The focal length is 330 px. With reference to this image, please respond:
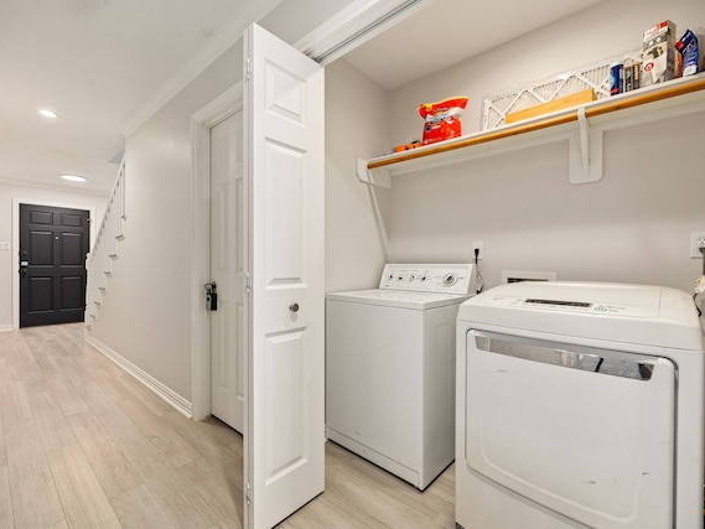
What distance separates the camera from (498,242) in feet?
6.42

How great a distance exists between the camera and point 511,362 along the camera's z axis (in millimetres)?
1082

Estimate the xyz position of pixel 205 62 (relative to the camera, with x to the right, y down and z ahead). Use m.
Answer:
(-0.96, -1.31, 2.14)

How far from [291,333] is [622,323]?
1.11 meters

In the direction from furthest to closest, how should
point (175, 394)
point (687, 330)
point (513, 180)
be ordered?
point (175, 394) > point (513, 180) > point (687, 330)

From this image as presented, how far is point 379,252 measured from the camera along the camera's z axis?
238 cm

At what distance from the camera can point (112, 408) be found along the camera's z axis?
7.76 ft

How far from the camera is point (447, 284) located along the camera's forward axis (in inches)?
78.7

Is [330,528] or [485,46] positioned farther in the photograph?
[485,46]

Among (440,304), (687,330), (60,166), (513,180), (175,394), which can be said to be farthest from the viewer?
(60,166)

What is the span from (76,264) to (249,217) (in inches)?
240

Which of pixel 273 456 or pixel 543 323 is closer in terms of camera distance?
pixel 543 323

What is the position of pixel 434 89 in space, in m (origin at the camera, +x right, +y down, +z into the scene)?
(0.56, -1.19, 2.25)

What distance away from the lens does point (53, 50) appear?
206 cm

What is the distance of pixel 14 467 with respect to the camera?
5.47ft

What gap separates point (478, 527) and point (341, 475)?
2.31 feet

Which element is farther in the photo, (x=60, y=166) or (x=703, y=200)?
(x=60, y=166)

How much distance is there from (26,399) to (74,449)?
110 centimetres

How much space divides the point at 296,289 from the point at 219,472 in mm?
1072

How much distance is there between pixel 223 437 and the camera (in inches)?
78.8

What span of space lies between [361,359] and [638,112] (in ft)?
5.69

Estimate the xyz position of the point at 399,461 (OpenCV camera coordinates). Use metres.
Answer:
(0.23, 0.96, 1.60)

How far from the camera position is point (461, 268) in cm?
201
